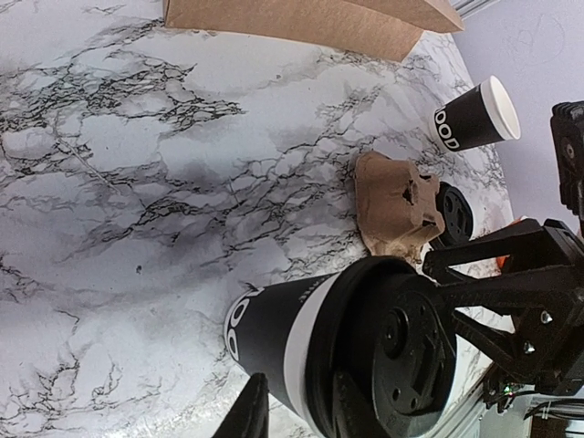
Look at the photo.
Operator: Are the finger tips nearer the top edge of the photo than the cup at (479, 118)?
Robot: no
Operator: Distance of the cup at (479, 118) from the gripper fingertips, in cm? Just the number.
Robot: 36.1
